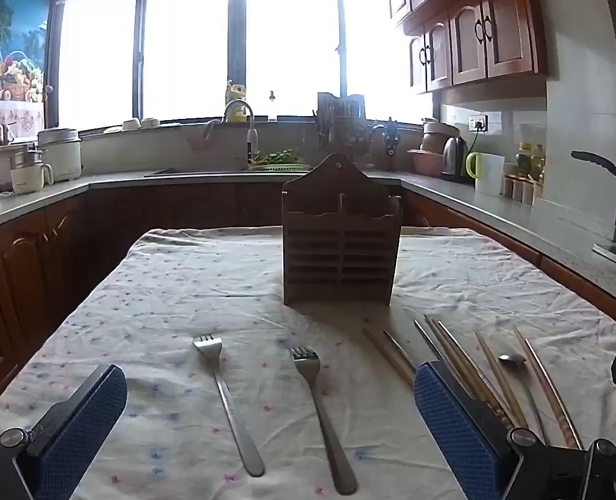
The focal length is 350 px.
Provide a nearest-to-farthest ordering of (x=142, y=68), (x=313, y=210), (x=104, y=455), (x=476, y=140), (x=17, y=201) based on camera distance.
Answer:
(x=104, y=455) → (x=313, y=210) → (x=17, y=201) → (x=476, y=140) → (x=142, y=68)

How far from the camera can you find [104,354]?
0.986ft

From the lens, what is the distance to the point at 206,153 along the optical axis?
191.9cm

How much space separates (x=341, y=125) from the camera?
1792 mm

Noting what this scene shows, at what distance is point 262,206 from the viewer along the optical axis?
59.32 inches

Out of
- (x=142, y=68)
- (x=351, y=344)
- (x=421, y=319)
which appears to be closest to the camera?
(x=351, y=344)

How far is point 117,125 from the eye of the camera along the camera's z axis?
196.0 cm

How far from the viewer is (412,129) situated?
6.617 ft

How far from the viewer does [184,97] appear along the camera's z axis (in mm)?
2018

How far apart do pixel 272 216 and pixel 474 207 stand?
0.88 m

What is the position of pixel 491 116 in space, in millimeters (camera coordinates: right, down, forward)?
(992, -709, 1573)

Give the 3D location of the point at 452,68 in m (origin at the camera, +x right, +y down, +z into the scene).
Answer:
(0.712, -0.866, 1.407)

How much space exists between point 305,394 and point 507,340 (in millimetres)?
260

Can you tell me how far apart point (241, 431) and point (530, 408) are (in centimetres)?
25.9

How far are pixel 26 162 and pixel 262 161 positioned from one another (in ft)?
3.70

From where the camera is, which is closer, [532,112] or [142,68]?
[532,112]

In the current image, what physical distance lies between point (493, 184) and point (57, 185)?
6.440 ft

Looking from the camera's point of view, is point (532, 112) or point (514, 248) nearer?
point (514, 248)

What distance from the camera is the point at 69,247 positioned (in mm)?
1236

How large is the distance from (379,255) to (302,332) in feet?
0.46

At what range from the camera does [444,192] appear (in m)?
1.19

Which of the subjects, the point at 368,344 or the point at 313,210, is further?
the point at 313,210

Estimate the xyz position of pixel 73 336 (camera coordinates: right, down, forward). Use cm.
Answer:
(-26.5, 9.7, 32.1)
